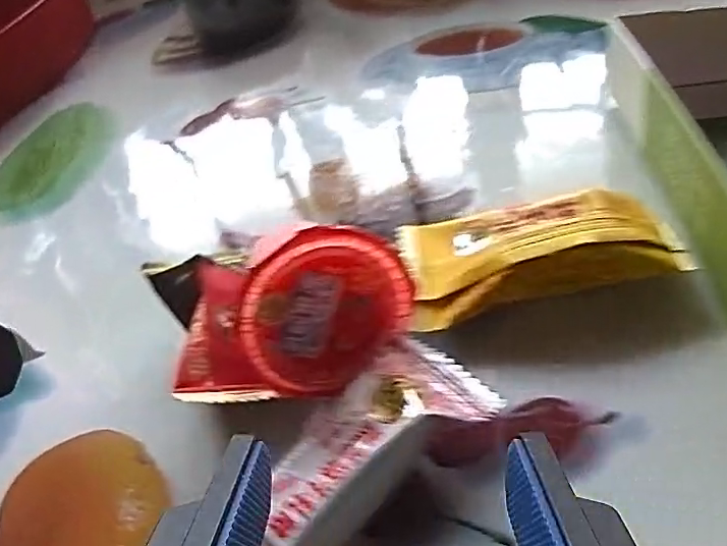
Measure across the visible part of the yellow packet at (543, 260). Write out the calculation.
Real size: about 2.7 cm
Edge pixels: (532, 203), (551, 296)
Size in the image = sqrt((551 - 532)^2 + (296 - 203)^2) = 95 px
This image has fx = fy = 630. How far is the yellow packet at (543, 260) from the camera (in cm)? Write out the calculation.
Distance from the camera = focal length * real size / size in the image = 630 * 2.7 / 95 = 17.9 cm
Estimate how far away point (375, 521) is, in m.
0.143
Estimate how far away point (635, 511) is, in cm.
13.0
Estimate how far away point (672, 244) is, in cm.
16.3
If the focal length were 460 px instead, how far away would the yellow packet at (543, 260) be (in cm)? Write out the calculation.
Distance from the camera = focal length * real size / size in the image = 460 * 2.7 / 95 = 13.1 cm
